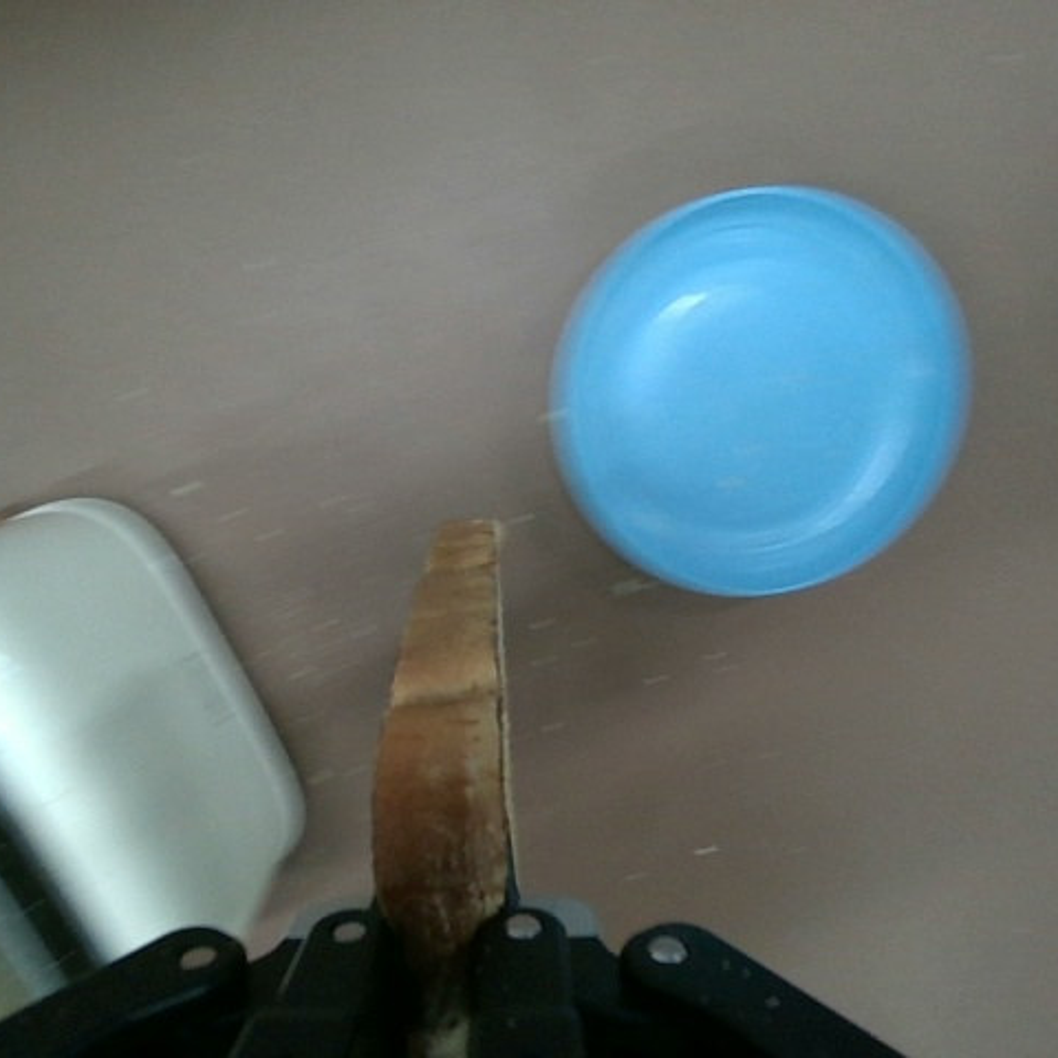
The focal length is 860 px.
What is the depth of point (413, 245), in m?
0.42
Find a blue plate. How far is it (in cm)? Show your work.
Position in the image: (761, 373)
Edges: (760, 188), (760, 594)
Apparent span = 594 - 188 = 406 px
Actual span ~ 20.0 cm
Distance from the camera = focal length * actual span / apparent span = 860 * 20.0 / 406 = 42.4 cm
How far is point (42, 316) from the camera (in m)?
0.43
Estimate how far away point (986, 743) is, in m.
0.49
